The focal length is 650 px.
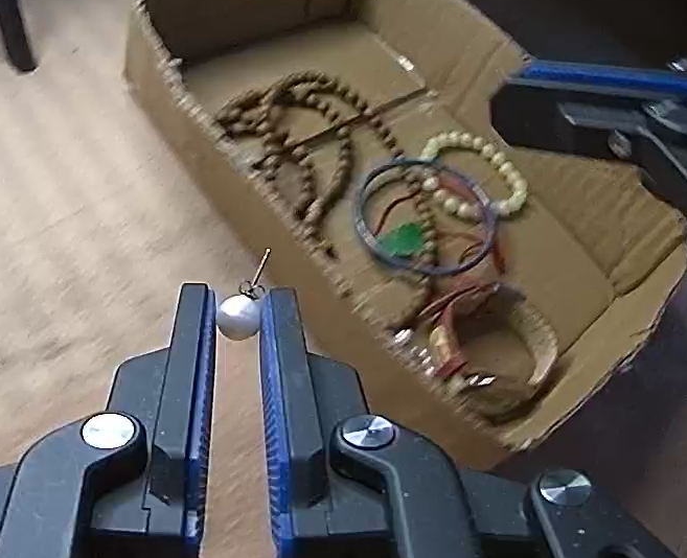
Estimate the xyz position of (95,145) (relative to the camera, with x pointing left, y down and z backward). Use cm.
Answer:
(11.9, -6.2, -28.9)

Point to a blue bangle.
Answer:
(378, 215)

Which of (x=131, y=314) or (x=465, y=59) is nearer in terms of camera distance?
(x=131, y=314)

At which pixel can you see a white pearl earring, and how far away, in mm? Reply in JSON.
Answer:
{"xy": [238, 315], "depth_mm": 124}

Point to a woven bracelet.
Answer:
[503,351]

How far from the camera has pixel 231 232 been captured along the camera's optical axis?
11.26 inches

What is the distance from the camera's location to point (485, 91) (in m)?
0.34

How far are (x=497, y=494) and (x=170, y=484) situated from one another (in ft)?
0.14

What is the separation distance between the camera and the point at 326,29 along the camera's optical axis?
1.215ft

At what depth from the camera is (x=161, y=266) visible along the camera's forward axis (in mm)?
267

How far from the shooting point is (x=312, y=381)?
0.10 metres

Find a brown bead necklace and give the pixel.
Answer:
[304,121]

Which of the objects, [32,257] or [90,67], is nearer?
[32,257]

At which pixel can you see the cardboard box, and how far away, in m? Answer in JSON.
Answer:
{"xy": [158, 69], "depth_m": 0.253}

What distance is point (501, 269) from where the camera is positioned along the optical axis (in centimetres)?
30.9

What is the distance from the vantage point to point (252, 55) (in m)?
0.34

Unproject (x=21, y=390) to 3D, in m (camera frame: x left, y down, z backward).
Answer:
(0.119, 0.047, -0.222)

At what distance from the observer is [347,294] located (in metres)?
0.21

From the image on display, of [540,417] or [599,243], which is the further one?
[599,243]

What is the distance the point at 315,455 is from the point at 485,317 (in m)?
0.22

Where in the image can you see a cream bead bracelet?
[503, 173]

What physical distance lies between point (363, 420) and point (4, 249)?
21.8 cm

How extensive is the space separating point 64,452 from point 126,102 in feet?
0.89
